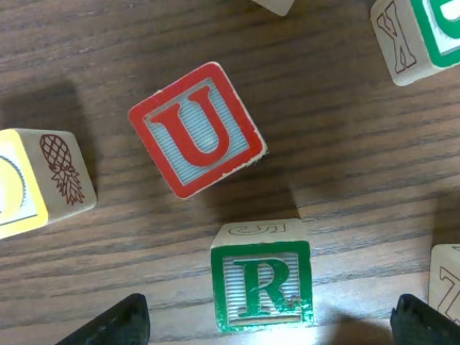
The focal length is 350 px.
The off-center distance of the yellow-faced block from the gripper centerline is 3in left.
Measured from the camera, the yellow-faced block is 4in away.
